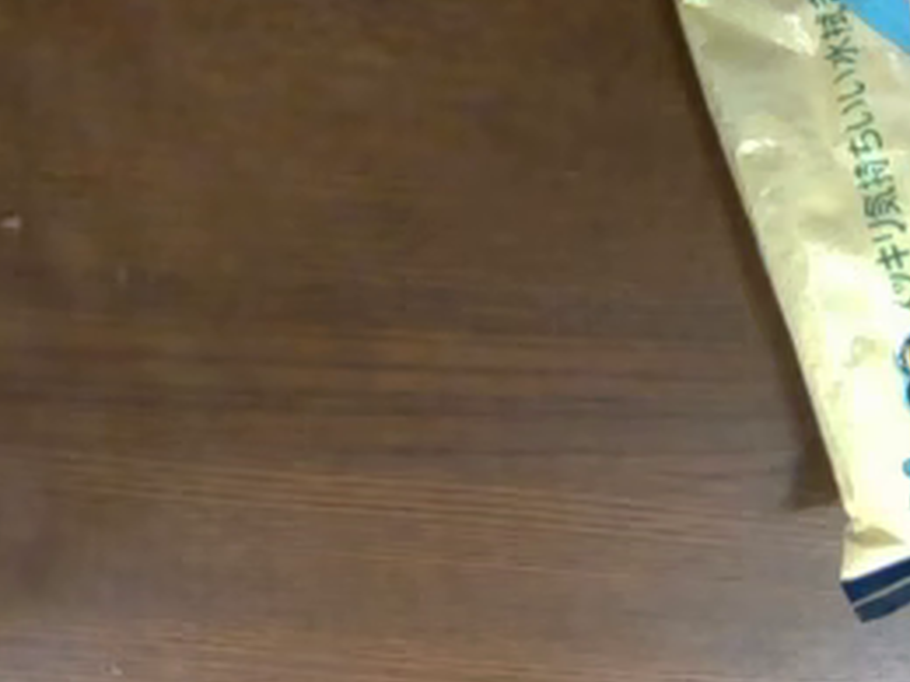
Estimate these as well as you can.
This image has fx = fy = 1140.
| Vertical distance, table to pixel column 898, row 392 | 29 millimeters |
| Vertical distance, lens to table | 275 millimeters |
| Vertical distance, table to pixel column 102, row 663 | 0 millimeters |
